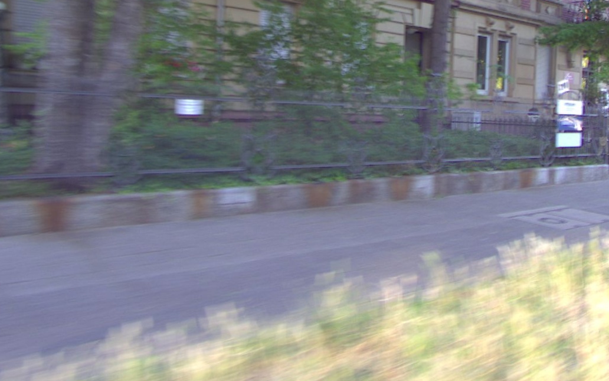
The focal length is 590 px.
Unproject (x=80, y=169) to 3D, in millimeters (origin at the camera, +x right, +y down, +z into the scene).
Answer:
(-2184, -212, 5957)

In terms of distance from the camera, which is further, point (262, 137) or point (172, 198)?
point (262, 137)

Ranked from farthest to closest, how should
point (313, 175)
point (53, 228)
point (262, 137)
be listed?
point (262, 137) → point (313, 175) → point (53, 228)

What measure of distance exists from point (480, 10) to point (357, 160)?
457 inches

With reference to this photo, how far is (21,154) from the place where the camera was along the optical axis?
624 cm

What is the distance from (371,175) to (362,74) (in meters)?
2.29

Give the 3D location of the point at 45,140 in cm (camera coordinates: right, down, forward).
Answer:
(-247, -47, 582)

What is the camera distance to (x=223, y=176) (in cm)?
662

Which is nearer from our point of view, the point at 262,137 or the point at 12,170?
the point at 12,170

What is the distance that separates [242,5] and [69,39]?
22.8ft

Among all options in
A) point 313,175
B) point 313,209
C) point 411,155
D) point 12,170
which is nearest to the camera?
point 12,170

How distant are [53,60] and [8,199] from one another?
1.29 metres

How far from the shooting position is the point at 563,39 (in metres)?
18.2

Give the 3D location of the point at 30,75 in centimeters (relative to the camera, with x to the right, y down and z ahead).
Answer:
(-242, -100, 536)

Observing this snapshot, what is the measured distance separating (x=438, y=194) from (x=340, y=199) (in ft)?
5.69

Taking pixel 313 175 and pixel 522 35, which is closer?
pixel 313 175

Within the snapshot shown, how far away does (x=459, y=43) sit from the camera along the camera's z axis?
655 inches

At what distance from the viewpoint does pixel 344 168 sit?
756 cm

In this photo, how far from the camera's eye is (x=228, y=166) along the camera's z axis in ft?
21.5

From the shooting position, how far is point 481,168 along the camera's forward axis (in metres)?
8.91

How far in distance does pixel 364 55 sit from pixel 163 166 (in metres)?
4.78

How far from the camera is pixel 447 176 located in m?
8.44

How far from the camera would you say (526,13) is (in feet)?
59.0
